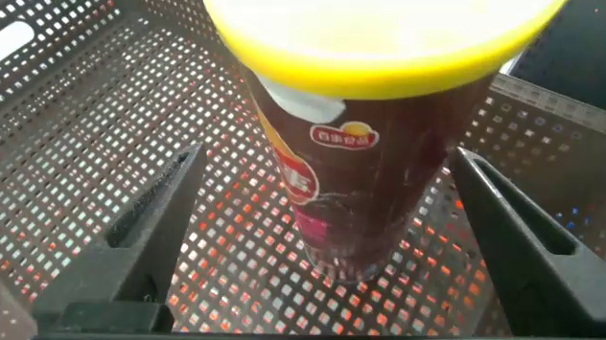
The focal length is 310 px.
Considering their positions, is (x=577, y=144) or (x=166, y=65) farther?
(x=166, y=65)

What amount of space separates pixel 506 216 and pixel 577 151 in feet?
0.592

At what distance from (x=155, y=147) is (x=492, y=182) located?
0.281 m

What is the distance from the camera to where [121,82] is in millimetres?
333

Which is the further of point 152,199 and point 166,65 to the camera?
point 166,65

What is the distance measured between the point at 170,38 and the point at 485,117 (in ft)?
1.075

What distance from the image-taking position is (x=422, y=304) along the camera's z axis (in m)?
0.226

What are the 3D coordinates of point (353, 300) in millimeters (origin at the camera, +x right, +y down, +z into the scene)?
(37, 96, 228)

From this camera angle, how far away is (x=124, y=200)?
276 mm

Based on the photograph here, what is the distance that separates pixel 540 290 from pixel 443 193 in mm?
192

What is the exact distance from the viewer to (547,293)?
0.073 m

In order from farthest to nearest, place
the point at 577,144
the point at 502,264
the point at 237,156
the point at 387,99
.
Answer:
1. the point at 237,156
2. the point at 577,144
3. the point at 502,264
4. the point at 387,99

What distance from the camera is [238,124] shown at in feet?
0.980

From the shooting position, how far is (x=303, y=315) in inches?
8.87

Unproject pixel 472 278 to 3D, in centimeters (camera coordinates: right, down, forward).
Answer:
(12.6, 8.1, 23.1)

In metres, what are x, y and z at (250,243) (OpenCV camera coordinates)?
(-0.042, 0.060, 0.253)

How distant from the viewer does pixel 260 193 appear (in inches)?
10.61

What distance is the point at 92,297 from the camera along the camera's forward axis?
0.064 meters

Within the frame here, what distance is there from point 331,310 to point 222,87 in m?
0.233

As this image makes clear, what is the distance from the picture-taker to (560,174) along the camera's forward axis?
225 millimetres

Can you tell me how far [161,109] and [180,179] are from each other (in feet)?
0.798

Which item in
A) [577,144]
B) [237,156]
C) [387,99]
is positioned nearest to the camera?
[387,99]

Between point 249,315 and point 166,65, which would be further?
point 166,65
